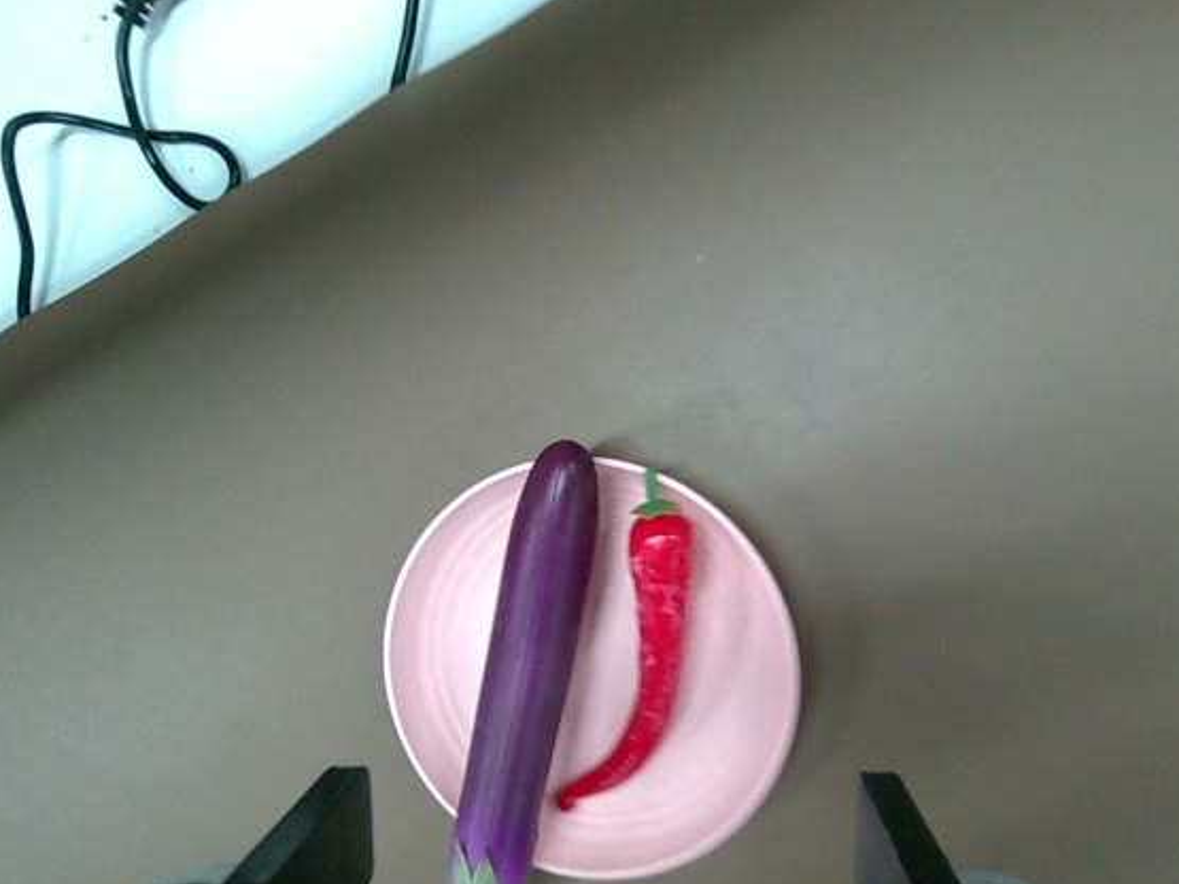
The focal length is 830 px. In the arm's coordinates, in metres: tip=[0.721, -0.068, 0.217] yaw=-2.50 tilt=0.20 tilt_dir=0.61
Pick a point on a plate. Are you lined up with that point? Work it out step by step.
Plate: pixel (727, 593)
Where the gripper would land: (740, 575)
Offset right in the picture: about -0.007 m
Offset up in the picture: about -0.010 m
Picture right, in the arm's axes = (cos(yaw), sin(yaw)) = (cos(-2.50), sin(-2.50)) = (-0.801, -0.598)
Picture up, in the arm's axes = (-sin(yaw), cos(yaw)) = (0.598, -0.801)
Move = offset right * picture right + offset up * picture up = -0.007 * (-0.801, -0.598) + (-0.010) * (0.598, -0.801) = (0.000, 0.012) m
Goal = tip + move = (0.721, -0.068) + (0.000, 0.012) = (0.721, -0.056) m
Distance to move = sqrt(0.000^2 + 0.012^2) = 0.012 m
Lined up (within 0.02 m)? 0.012 < 0.02, so yes
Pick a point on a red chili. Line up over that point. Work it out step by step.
Red chili: pixel (653, 659)
Where the gripper would land: (740, 575)
Offset right in the picture: about -0.037 m
Offset up in the picture: about -0.035 m
Picture right, in the arm's axes = (cos(yaw), sin(yaw)) = (cos(-2.50), sin(-2.50)) = (-0.801, -0.598)
Picture up, in the arm's axes = (-sin(yaw), cos(yaw)) = (0.598, -0.801)
Move = offset right * picture right + offset up * picture up = -0.037 * (-0.801, -0.598) + (-0.035) * (0.598, -0.801) = (0.009, 0.050) m
Goal = tip + move = (0.721, -0.068) + (0.009, 0.050) = (0.730, -0.018) m
Distance to move = sqrt(0.009^2 + 0.050^2) = 0.051 m
Already lined up (within 0.02 m)? 0.051 >= 0.02, so no
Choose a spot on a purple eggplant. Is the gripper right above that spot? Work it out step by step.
Purple eggplant: pixel (527, 668)
Where the gripper would land: (740, 575)
Offset right in the picture: about -0.085 m
Offset up in the picture: about -0.032 m
Picture right, in the arm's axes = (cos(yaw), sin(yaw)) = (cos(-2.50), sin(-2.50)) = (-0.801, -0.598)
Picture up, in the arm's axes = (-sin(yaw), cos(yaw)) = (0.598, -0.801)
Move = offset right * picture right + offset up * picture up = -0.085 * (-0.801, -0.598) + (-0.032) * (0.598, -0.801) = (0.049, 0.076) m
Goal = tip + move = (0.721, -0.068) + (0.049, 0.076) = (0.770, 0.008) m
Distance to move = sqrt(0.049^2 + 0.076^2) = 0.090 m
Lined up (within 0.02 m)? 0.090 >= 0.02, so no
